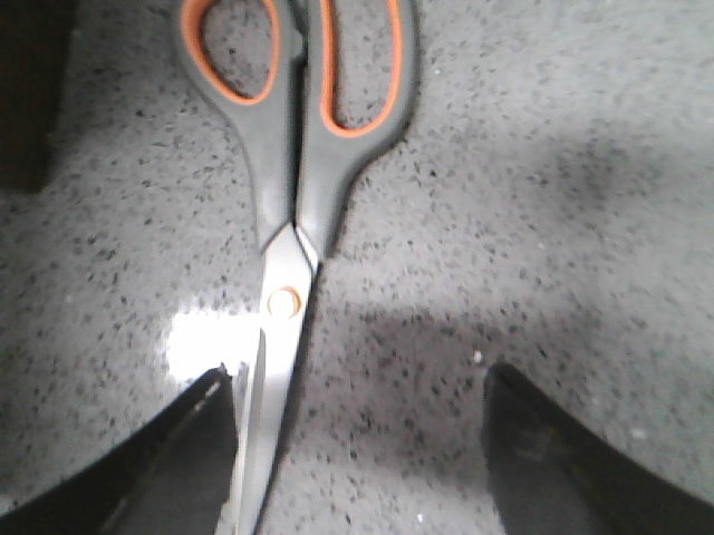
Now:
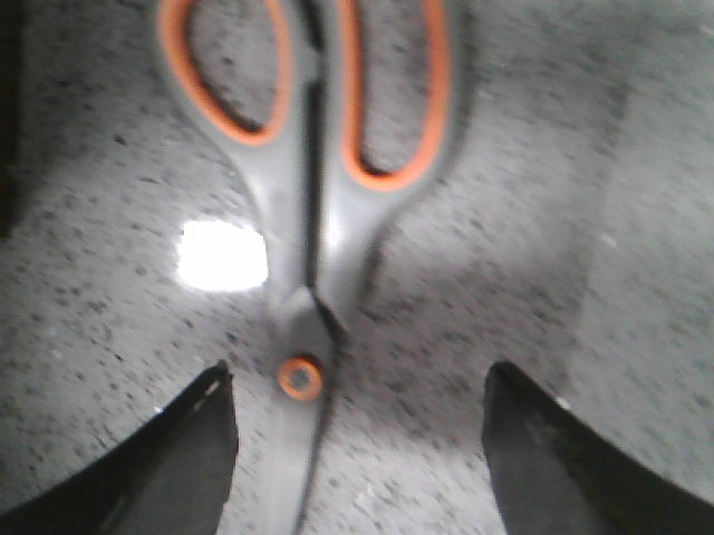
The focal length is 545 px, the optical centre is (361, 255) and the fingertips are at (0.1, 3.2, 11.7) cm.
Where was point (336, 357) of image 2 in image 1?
[314, 291]
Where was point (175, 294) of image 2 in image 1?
[177, 241]
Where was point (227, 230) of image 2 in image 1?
[223, 184]
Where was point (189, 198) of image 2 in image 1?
[193, 159]
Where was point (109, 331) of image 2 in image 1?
[117, 275]
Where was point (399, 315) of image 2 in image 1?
[369, 254]
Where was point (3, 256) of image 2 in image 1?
[33, 212]
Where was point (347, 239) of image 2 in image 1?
[323, 182]
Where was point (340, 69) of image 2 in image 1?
[320, 44]
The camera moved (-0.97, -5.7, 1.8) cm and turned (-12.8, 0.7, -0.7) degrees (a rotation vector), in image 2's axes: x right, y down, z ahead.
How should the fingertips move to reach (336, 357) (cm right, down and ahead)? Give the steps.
Match in image 1: (314, 291)
Lens distortion: small
With the camera's turn undone = (314, 291) rotated by (12.8, -0.7, 0.7) degrees = (307, 168)
Parallax in y = 168 - 357 = -189 px
Pixels from centre = 168 - 255 = -87 px
Depth = (focal length × move down - pixels from centre × move ahead) / parallax = (545 × (-5.7) - (-87) × 1.8) / (-189) = (-3106.5 - (-156.6)) / (-189) = -2949.9 / (-189) = 15.6 cm
Right of the camera = (x - centre x) × depth / focal length = (336 - 361) × 15.6 / 545 = -0.7 cm
Down from the camera = (y - centre y) × depth / focal length = (357 - 255) × 15.6 / 545 = 2.9 cm
From the fingertips = (right, down, depth) - fingertips = (-0.7, 2.9, 15.6) - (0.1, 3.2, 11.7) = (-0.8, -0.3, 3.9) cm
Would closing now pinch that exact spot? no
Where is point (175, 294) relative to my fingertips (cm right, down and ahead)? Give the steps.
Match in image 1: (177, 241)
Lens distortion: small
With the camera's turn undone = (177, 241) rotated by (12.8, -0.7, 0.7) degrees = (164, 114)
Parallax in y = 114 - 294 = -180 px
Pixels from centre = 114 - 255 = -141 px
Depth = (focal length × move down - pixels from centre × move ahead) / parallax = (545 × (-5.7) - (-141) × 1.8) / (-180) = (-3106.5 - (-253.8)) / (-180) = -2852.7 / (-180) = 15.8 cm
Right of the camera = (x - centre x) × depth / focal length = (175 - 361) × 15.8 / 545 = -5.4 cm
Down from the camera = (y - centre y) × depth / focal length = (294 - 255) × 15.8 / 545 = 1.1 cm
From the fingertips = (right, down, depth) - fingertips = (-5.4, 1.1, 15.8) - (0.1, 3.2, 11.7) = (-5.5, -2.1, 4.1) cm
Would closing now pinch that exact spot? no
